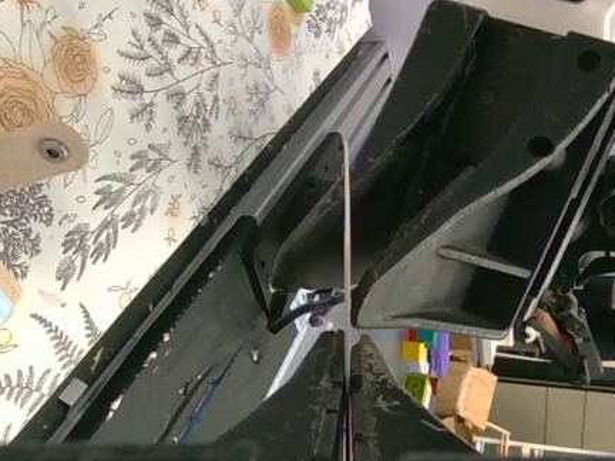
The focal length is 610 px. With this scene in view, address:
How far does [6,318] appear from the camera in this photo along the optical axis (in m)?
0.240

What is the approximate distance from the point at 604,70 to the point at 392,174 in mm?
73

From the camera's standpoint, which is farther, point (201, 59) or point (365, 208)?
point (201, 59)

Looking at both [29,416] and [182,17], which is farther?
[182,17]

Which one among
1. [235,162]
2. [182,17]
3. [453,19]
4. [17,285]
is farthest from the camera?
[235,162]

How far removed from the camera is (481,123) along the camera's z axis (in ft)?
0.688

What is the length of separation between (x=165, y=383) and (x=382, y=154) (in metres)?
0.219

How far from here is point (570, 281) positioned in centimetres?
32.4

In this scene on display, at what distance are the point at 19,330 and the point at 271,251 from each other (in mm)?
214

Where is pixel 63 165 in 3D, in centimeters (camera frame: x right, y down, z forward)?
(-9.0, -2.4, 23.5)

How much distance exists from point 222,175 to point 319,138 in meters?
0.157

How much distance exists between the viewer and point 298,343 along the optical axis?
508 mm

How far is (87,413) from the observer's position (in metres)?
0.298

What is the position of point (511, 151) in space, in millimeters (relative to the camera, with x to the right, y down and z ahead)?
(61, -23, 180)

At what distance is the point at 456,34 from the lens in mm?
211

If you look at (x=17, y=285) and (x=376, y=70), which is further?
(x=376, y=70)

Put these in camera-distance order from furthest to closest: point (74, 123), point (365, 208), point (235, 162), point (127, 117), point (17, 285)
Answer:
point (235, 162) → point (127, 117) → point (74, 123) → point (17, 285) → point (365, 208)

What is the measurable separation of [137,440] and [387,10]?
55.4cm

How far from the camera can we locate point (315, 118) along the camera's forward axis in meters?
0.547

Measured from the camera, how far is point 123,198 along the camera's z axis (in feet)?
1.048

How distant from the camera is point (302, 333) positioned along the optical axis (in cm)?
51.7

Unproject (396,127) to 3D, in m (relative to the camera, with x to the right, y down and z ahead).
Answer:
(0.029, -0.033, 0.198)

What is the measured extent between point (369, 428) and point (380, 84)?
0.662 metres
